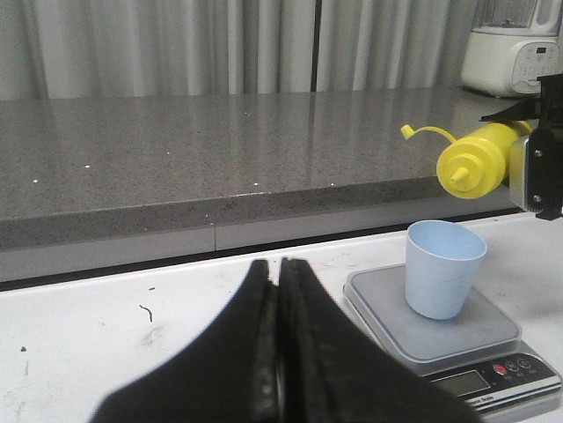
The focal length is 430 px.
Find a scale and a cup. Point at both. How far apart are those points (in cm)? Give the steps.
Scale: pixel (473, 354), depth ≈ 42.0 cm
Cup: pixel (456, 244), depth ≈ 45.8 cm
Offset in the image plane ≈ 10.1 cm
Depth offset = 45.8 - 42.0 = 3.8 cm
Total distance = sqrt(offset in the image plane^2 + depth offset^2) = sqrt(10.1^2 + 3.8^2) = 10.8 cm
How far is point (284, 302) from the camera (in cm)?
10.6
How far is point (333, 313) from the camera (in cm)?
8.8
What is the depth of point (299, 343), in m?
0.08
